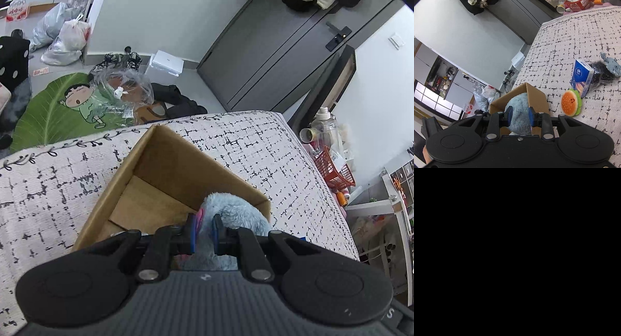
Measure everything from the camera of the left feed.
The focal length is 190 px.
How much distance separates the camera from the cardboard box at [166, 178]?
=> approximately 22.8 cm
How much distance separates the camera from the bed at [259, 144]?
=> approximately 42.2 cm
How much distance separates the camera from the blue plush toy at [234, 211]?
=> approximately 15.3 cm
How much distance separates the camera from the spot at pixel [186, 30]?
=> approximately 102.2 cm
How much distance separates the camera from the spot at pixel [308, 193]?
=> approximately 44.7 cm
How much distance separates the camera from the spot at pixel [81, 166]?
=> approximately 19.7 cm
